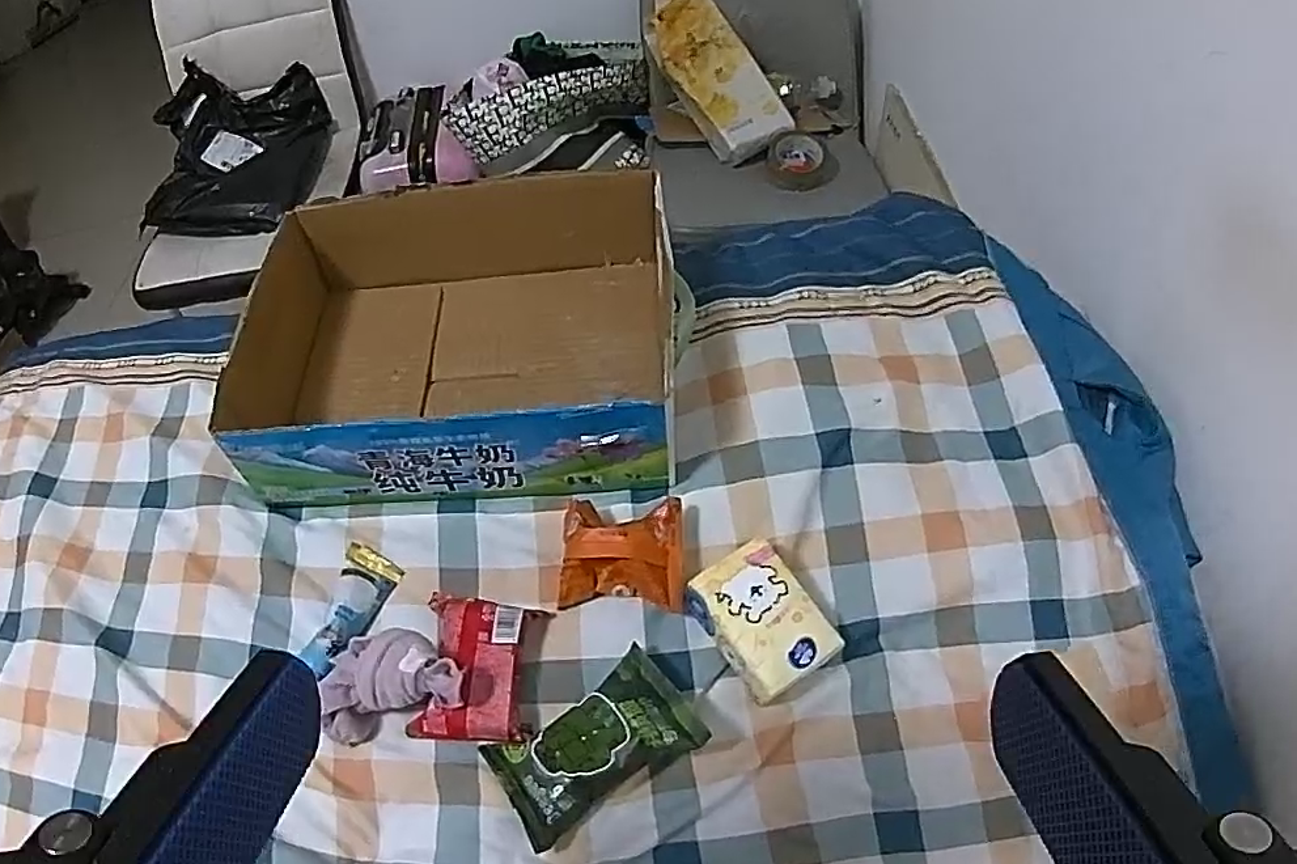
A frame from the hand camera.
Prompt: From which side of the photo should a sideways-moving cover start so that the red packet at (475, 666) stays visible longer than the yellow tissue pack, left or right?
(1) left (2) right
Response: 2

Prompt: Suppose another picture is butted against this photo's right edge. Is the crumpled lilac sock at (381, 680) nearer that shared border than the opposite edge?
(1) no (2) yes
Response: 1

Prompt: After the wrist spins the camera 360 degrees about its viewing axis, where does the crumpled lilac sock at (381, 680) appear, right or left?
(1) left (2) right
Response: 1

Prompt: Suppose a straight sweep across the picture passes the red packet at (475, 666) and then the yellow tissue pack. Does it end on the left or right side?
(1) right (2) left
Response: 1

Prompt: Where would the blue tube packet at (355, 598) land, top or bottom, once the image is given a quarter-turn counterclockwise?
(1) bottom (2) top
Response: 1

